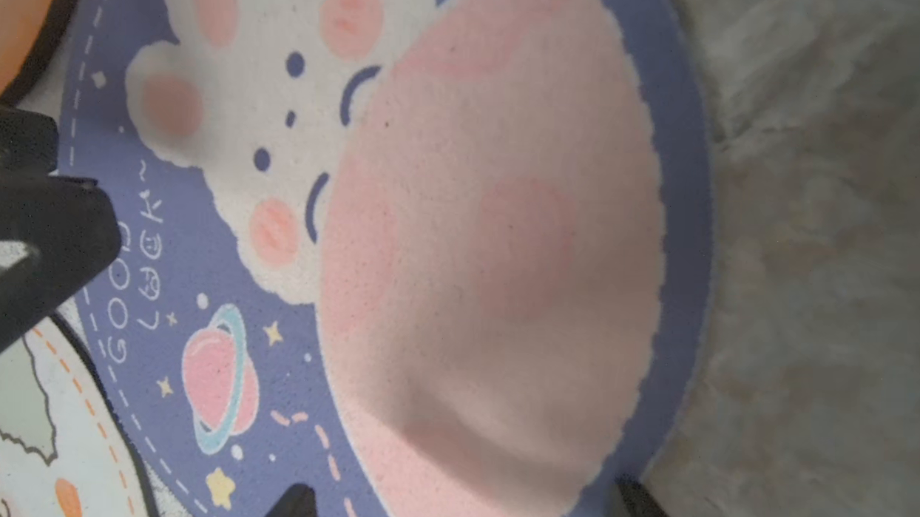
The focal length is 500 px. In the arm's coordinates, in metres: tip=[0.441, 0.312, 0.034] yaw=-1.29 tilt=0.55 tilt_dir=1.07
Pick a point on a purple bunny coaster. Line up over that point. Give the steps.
Purple bunny coaster: pixel (386, 136)
Going straight down, the gripper lands at: (495, 453)
Gap right in the picture ≈ -0.025 m
Gap up in the picture ≈ 0.064 m
Picture right, in the arm's axes = (cos(yaw), sin(yaw)) = (cos(-1.29), sin(-1.29)) = (0.277, -0.961)
Picture up, in the arm's axes = (-sin(yaw), cos(yaw)) = (0.961, 0.277)
Move = gap right × picture right + gap up × picture up = -0.025 × (0.277, -0.961) + 0.064 × (0.961, 0.277) = (0.055, 0.042) m
New position = tip + move = (0.441, 0.312) + (0.055, 0.042) = (0.496, 0.354) m
Distance to move = √(0.055² + 0.042²) = 0.069 m
Lined up to begin with (within 0.02 m)? 0.069 ≥ 0.02, so no
